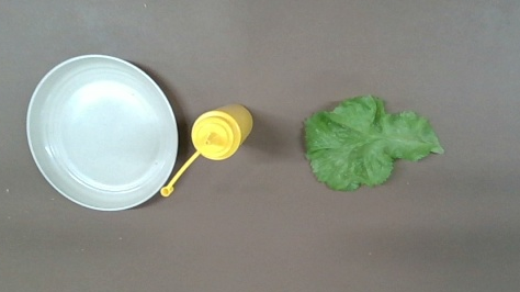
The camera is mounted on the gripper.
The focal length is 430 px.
1. Suppose the yellow squeeze bottle located at column 218, row 131 stays put and the leaf is blown toward it. Would the leaf drift to the right in the photo?
no
2. Wiping the photo from its right edge toward its left edge, which gets reached sooner, the leaf or the yellow squeeze bottle located at column 218, row 131?
the leaf
